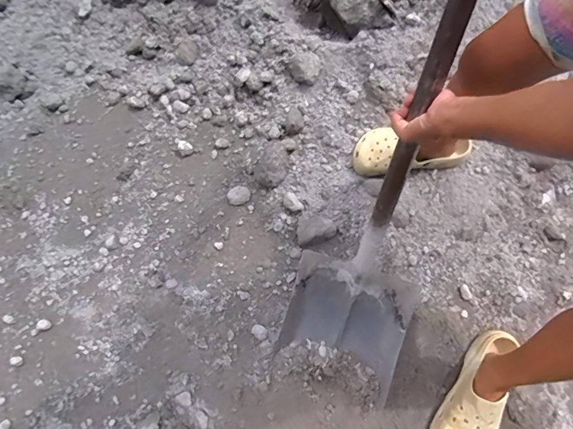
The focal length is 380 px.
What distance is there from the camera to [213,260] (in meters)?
0.86

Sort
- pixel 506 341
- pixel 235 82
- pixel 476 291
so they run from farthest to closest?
pixel 235 82 > pixel 476 291 > pixel 506 341

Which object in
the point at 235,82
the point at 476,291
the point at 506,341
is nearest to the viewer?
the point at 506,341

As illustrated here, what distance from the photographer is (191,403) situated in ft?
2.52

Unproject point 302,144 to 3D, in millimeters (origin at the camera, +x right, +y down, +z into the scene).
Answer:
(40, -173, 949)

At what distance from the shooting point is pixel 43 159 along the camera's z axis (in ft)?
3.13

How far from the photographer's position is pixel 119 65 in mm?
1035

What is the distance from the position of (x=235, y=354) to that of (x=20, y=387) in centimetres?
45.2

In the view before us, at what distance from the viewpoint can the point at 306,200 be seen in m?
0.91

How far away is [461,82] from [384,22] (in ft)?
1.40

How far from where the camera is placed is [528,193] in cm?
95.4

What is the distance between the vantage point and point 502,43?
509mm

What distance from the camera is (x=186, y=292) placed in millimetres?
840

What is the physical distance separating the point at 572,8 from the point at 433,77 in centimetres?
15.5

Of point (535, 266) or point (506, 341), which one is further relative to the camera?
point (535, 266)

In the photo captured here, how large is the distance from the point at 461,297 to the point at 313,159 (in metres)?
0.46

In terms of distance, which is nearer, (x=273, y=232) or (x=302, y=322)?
(x=302, y=322)

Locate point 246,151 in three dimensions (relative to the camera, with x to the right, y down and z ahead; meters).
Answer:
(-0.100, -0.157, 0.953)

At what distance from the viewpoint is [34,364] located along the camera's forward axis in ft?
2.66

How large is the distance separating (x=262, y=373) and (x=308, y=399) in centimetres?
10.5

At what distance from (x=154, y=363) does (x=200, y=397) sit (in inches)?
4.82

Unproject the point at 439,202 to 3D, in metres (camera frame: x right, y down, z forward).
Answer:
(0.352, -0.028, 0.884)

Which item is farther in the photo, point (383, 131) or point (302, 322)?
point (383, 131)
